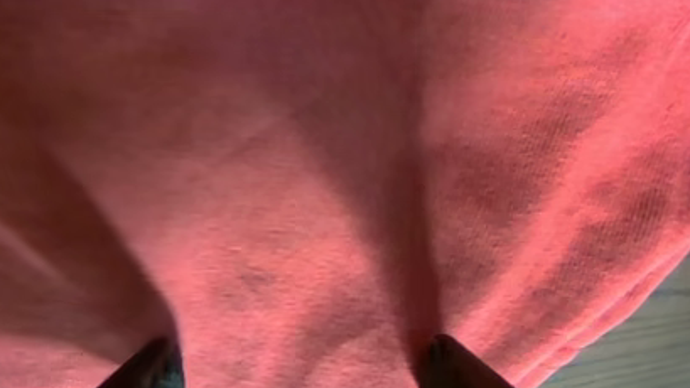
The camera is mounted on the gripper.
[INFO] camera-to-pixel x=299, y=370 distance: 11 centimetres
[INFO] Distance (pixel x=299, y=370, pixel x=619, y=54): 8 centimetres
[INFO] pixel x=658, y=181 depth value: 12 centimetres
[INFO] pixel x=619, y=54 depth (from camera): 9 centimetres
